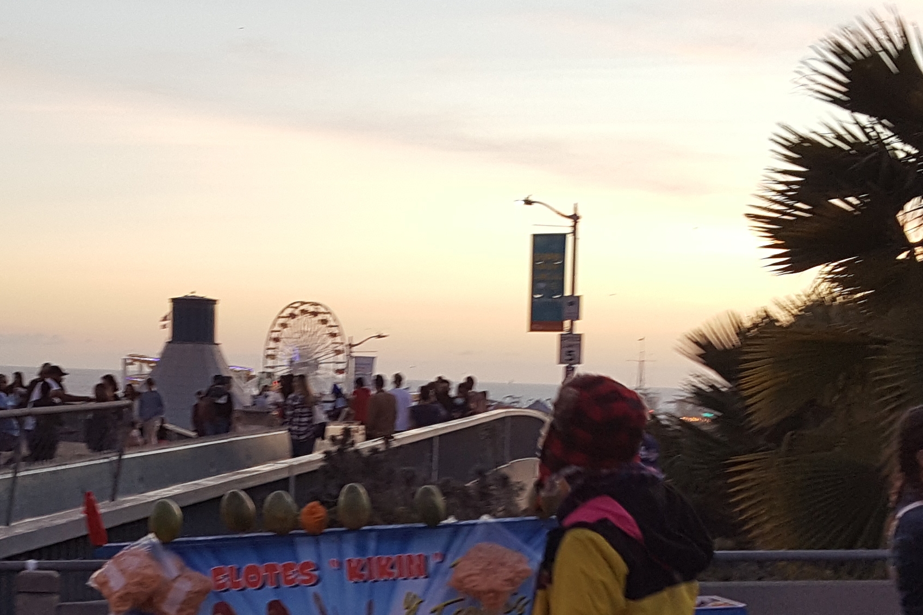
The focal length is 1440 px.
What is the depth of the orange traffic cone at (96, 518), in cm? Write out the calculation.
Edges: (86, 491), (100, 546)
Real size: about 21.1 cm
Apparent size = sqrt((100 - 86)^2 + (546 - 491)^2) = 57 px
Depth = focal length * real size / apparent size = 1440 * 21.1 / 57 = 533.1 cm
